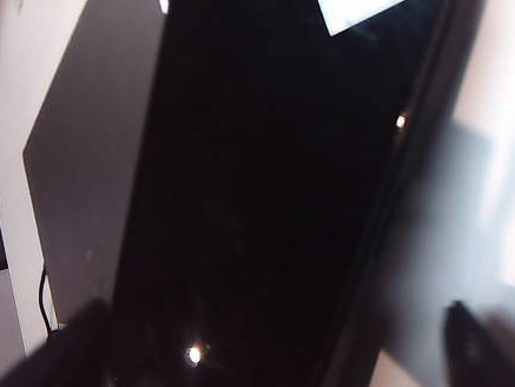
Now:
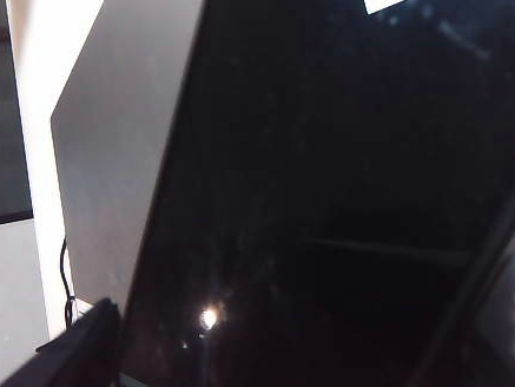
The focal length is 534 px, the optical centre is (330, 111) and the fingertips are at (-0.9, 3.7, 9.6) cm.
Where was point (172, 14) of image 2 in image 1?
[138, 37]
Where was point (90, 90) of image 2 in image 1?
[62, 118]
